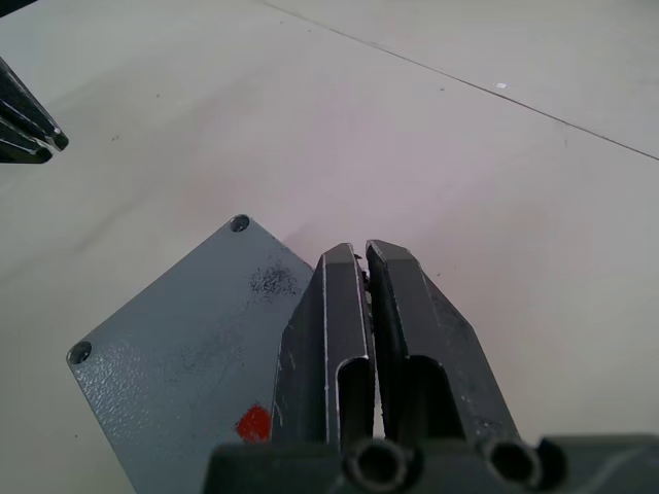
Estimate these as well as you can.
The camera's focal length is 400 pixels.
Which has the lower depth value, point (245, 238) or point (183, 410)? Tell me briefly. Pretty sure it's point (183, 410).
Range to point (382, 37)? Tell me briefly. The camera is 317 millimetres from point (382, 37).
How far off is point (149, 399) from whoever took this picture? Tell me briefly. Its depth is about 110 millimetres.
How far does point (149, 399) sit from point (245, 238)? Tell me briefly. Around 57 millimetres.
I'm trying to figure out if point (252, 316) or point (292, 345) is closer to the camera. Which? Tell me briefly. Closer: point (292, 345)
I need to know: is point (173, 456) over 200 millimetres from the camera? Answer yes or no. no
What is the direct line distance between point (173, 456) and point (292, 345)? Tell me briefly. They're about 59 millimetres apart.
